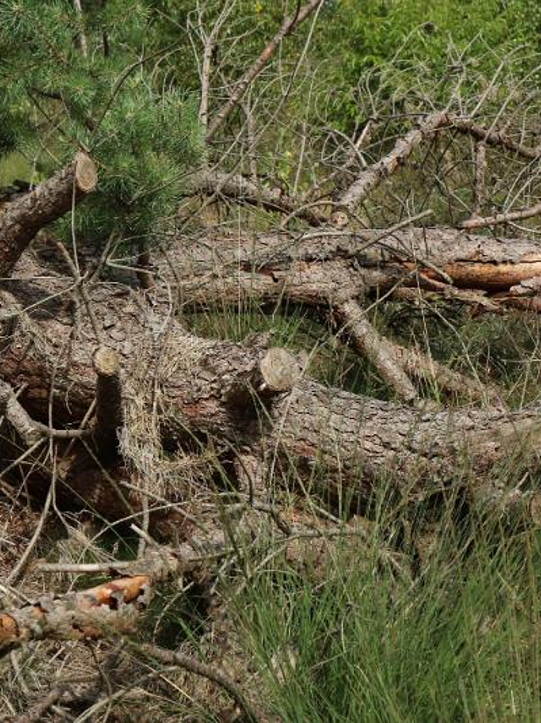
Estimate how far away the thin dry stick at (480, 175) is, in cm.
460.2
